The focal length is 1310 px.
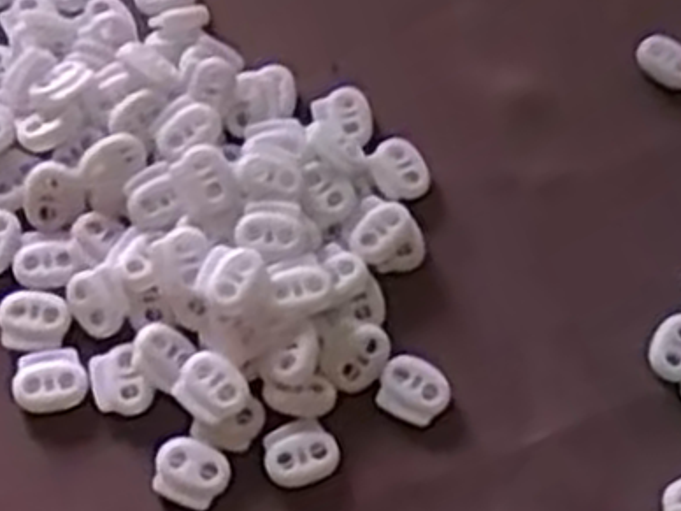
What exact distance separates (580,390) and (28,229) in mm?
182

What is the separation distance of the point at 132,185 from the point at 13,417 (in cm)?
8.1

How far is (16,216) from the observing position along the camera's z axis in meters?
0.42

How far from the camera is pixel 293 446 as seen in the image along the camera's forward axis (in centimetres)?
39.3

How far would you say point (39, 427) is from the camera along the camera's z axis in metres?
0.40

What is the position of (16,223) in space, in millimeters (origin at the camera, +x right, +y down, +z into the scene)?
(-104, -10, 420)

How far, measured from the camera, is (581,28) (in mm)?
466

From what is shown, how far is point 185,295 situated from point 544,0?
0.17 m

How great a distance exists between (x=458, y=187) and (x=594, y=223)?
46mm

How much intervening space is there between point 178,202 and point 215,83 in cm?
4.5

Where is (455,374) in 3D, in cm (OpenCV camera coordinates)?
(3.6, 3.7, 40.8)

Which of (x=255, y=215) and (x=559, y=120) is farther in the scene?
(x=559, y=120)

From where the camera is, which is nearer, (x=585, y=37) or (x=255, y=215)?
(x=255, y=215)

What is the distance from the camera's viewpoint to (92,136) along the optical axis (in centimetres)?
42.4

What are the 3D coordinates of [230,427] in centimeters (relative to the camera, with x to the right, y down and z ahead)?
(-3.3, 5.2, 39.4)

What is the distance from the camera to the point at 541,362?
414 millimetres

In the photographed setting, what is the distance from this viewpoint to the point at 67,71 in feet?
1.42

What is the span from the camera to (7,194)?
42.0 centimetres

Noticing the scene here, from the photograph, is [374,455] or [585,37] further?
[585,37]

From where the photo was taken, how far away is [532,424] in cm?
40.4

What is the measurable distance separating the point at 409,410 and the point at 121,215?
11.0 cm
